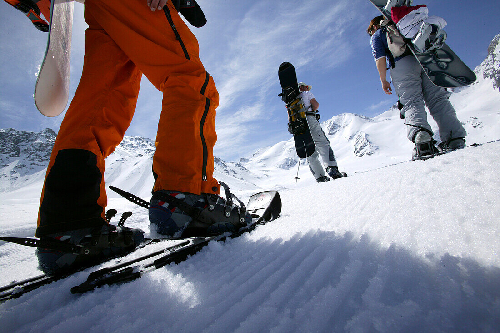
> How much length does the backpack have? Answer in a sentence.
The maximum extent of the backpack is roughly 0.38 m.
